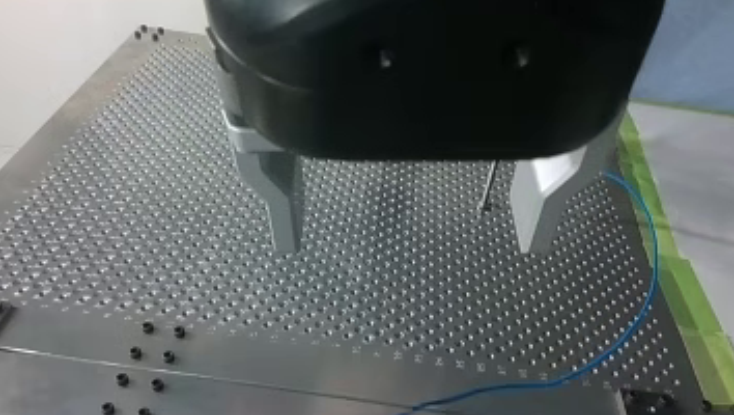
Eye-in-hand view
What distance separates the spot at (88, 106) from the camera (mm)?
891mm

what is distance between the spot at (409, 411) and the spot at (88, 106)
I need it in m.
0.635m

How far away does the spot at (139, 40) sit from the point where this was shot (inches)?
42.5in

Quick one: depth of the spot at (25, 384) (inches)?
20.8in

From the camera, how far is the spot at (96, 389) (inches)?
21.0in

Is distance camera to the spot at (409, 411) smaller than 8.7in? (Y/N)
N

